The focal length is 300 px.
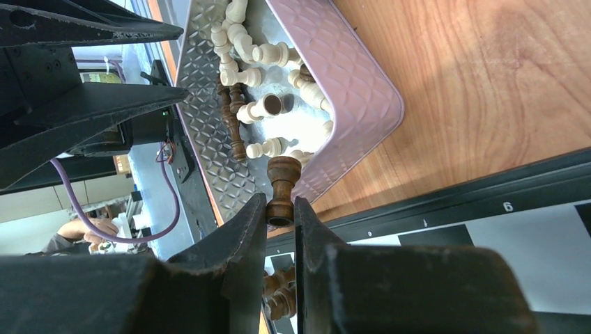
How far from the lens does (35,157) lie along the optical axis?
0.168 metres

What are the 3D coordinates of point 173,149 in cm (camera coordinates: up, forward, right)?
(2.6, 48.1, -19.1)

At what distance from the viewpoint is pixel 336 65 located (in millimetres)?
145

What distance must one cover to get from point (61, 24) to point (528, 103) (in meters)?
0.220

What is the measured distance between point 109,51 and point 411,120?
773 millimetres

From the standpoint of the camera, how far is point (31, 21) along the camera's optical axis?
5.68 inches

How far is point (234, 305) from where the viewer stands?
2.53 inches

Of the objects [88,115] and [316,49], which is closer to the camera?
[316,49]

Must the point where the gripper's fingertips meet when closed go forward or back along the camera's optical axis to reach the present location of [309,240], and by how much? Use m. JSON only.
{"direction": "back", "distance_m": 0.062}

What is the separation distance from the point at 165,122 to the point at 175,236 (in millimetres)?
266

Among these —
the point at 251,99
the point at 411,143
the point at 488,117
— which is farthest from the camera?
the point at 251,99

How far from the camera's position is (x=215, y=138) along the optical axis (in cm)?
30.4

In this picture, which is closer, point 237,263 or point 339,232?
point 237,263

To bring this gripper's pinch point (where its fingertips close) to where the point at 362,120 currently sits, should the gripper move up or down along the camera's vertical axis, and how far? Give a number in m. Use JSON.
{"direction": "up", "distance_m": 0.039}

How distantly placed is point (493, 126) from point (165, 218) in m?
0.661

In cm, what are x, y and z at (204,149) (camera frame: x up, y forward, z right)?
(1.5, 29.2, -8.6)

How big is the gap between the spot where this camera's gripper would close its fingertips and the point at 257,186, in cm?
14.6

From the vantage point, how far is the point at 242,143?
28.5cm

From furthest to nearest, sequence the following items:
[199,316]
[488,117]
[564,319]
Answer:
1. [488,117]
2. [564,319]
3. [199,316]

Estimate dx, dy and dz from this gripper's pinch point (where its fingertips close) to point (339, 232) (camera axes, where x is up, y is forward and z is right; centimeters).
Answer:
(-2.4, 3.7, 3.5)

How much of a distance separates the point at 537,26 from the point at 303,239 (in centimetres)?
11.6

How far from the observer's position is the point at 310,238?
88 millimetres

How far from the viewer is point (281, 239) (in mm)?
244

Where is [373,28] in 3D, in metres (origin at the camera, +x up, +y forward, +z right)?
(0.075, 0.164, 0.045)

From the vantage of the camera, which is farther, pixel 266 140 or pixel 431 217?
pixel 266 140

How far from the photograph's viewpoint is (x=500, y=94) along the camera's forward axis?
123mm

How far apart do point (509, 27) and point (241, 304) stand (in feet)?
0.454
